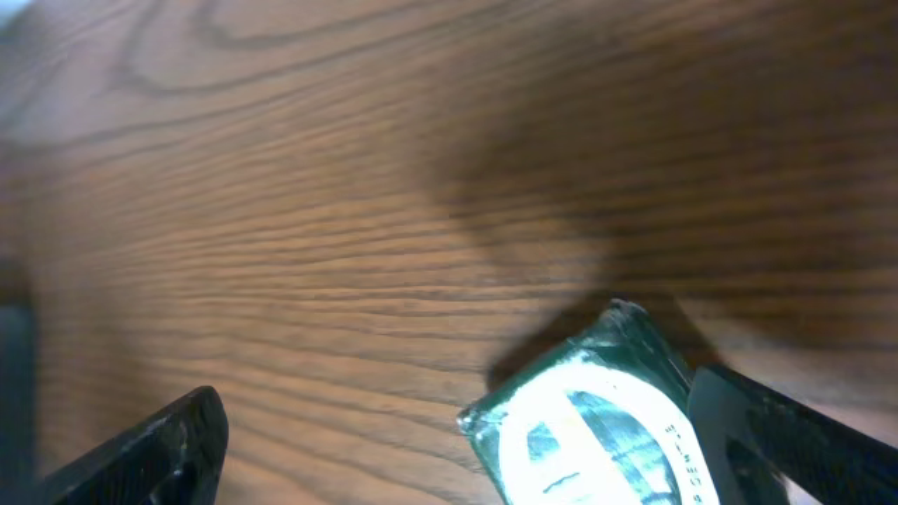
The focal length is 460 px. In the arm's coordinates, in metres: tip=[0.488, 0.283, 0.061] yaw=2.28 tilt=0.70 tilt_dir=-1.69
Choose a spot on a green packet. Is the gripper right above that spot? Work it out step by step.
Green packet: pixel (581, 435)
Going straight down, the gripper lands at: (518, 380)
Gap right in the image ≈ 0.017 m
Gap up in the image ≈ -0.012 m
Image right, in the arm's axes = (cos(yaw), sin(yaw)) = (cos(2.28), sin(2.28)) = (-0.651, 0.759)
Image up, in the arm's axes = (-sin(yaw), cos(yaw)) = (-0.759, -0.651)
Move = gap right * image right + gap up * image up = 0.017 * (-0.651, 0.759) + (-0.012) * (-0.759, -0.651) = (-0.002, 0.021) m
Goal = tip + move = (0.488, 0.283) + (-0.002, 0.021) = (0.486, 0.304) m
Distance to move = sqrt((-0.002)^2 + 0.021^2) = 0.021 m
Lined up (within 0.02 m)? 0.021 >= 0.02, so no
